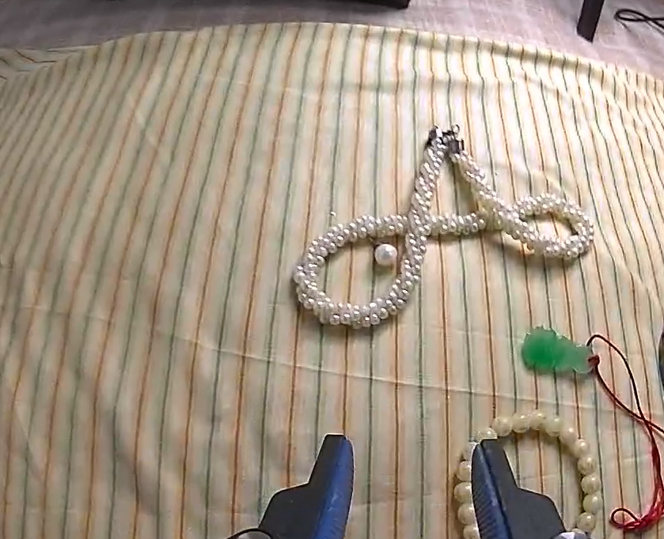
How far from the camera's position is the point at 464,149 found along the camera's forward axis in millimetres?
222

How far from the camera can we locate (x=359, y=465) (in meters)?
0.159

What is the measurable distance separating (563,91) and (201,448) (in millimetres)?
266

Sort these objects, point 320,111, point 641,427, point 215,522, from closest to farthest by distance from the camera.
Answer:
point 215,522, point 641,427, point 320,111

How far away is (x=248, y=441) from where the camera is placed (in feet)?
0.524

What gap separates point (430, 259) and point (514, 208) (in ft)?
0.159

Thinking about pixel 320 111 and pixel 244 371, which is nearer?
pixel 244 371

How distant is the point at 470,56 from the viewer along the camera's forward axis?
0.849 ft

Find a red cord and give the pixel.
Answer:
(652, 514)

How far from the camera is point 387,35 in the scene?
0.258 meters

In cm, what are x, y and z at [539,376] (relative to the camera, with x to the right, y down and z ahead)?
(8.1, 4.1, 17.6)

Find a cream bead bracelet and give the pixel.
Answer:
(529, 480)

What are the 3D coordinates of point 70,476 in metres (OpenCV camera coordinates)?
(-0.098, 0.070, 0.147)

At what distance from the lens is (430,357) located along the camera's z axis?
0.177m

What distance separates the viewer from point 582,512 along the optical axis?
15.1cm

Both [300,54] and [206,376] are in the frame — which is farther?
[300,54]

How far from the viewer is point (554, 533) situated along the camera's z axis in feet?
0.234

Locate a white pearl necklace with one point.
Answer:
(415, 248)

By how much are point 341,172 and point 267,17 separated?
12.9cm

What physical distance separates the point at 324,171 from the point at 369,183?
2.1cm

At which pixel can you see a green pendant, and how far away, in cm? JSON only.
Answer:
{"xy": [554, 354], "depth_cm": 17.9}
